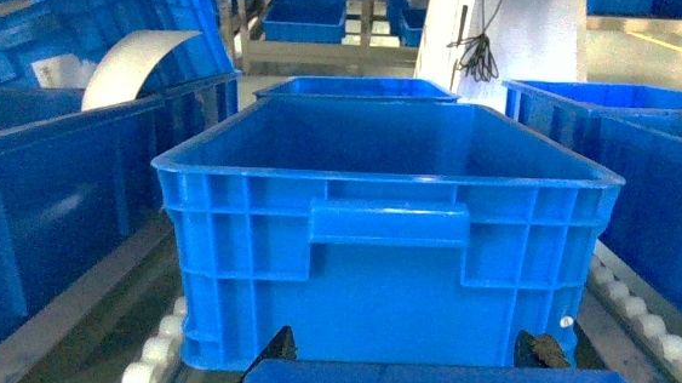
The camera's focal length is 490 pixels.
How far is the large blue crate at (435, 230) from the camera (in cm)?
33.3
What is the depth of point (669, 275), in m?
0.509
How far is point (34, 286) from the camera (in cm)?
43.0
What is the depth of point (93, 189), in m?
0.525
